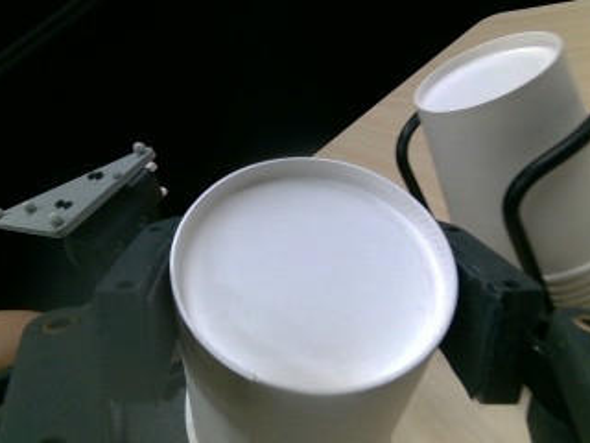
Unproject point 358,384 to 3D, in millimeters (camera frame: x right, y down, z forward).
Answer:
(10, 27, 67)

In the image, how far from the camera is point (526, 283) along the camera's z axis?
0.07 meters

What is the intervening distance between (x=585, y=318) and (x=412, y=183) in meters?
0.15

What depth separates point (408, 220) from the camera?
0.09 meters

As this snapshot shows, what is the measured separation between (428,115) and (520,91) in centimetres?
3.3

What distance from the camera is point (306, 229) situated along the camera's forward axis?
89 mm

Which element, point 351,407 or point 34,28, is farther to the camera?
point 34,28

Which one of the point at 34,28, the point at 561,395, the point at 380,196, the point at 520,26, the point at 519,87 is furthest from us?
the point at 34,28

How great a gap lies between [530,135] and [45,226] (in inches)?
8.44

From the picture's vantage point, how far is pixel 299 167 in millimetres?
99

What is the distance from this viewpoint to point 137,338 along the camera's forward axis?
6.8cm

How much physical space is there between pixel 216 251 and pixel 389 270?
0.118ft

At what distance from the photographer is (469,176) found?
17.1 cm

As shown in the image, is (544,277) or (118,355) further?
(544,277)

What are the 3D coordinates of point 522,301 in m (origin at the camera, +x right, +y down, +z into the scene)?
(0.039, 0.014, 0.073)

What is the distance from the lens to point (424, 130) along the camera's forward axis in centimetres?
18.1

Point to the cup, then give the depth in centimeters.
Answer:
[308, 277], 8.1 centimeters

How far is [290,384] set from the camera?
66 mm
